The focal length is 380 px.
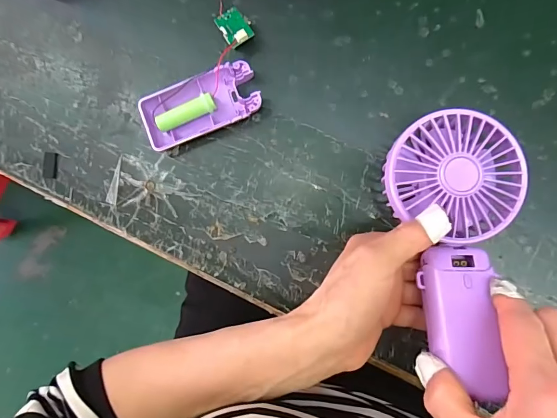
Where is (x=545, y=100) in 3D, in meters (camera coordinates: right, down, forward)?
(0.198, -0.080, 0.278)

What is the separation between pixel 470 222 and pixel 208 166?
0.196 m

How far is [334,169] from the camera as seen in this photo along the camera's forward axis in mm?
293

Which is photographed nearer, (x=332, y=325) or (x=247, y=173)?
(x=332, y=325)

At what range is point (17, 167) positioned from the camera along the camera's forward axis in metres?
0.324

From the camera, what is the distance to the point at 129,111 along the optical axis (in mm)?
313

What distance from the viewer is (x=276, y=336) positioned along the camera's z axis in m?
0.225

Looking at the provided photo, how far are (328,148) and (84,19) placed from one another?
238mm

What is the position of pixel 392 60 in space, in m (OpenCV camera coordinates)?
(0.088, -0.114, 0.289)

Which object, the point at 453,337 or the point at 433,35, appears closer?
the point at 453,337

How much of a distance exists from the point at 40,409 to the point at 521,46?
0.418m

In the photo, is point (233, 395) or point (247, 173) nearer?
point (233, 395)

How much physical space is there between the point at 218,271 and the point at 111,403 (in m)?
0.114

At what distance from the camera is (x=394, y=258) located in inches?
8.40

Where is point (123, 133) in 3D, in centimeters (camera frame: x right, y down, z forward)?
(-13.0, -6.3, 31.5)

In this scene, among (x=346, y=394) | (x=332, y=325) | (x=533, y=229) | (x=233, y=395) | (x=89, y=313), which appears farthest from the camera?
(x=89, y=313)

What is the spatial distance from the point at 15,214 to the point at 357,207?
120.7 cm

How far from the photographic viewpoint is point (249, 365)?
231 mm

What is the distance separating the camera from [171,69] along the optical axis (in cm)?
31.3

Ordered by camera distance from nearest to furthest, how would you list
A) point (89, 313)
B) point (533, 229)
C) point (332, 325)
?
point (332, 325), point (533, 229), point (89, 313)

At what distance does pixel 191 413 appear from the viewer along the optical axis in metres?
0.246

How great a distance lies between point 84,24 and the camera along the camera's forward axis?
0.321 m

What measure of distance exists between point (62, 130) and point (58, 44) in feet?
0.244
